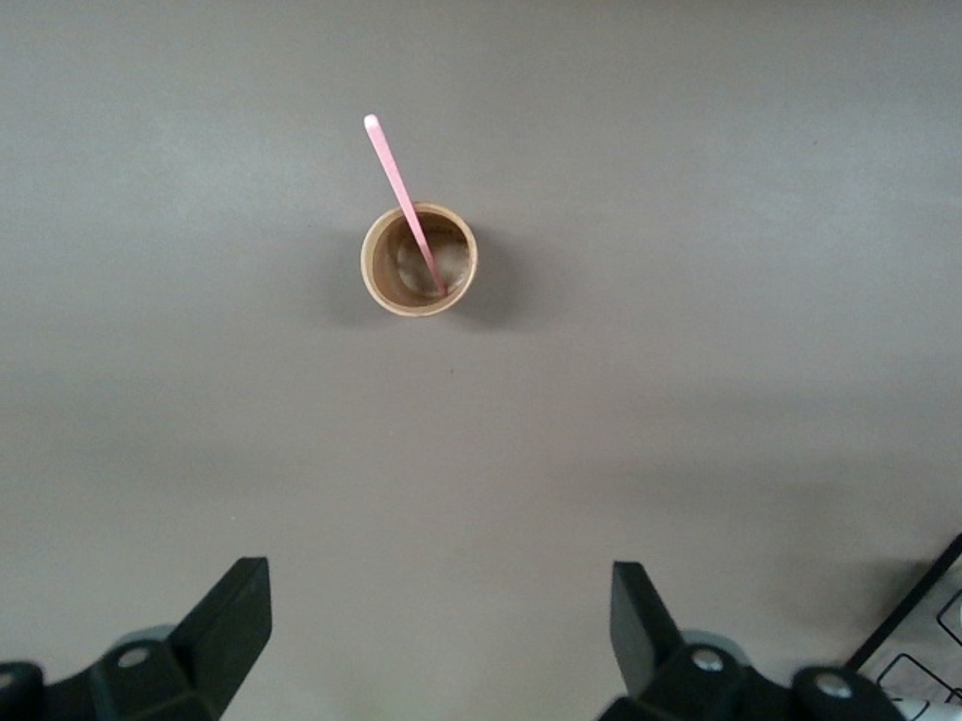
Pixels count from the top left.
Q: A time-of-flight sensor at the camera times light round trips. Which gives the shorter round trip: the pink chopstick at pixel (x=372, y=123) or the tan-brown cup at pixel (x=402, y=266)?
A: the pink chopstick
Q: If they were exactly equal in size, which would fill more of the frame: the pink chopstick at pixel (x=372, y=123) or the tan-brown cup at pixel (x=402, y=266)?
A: the pink chopstick
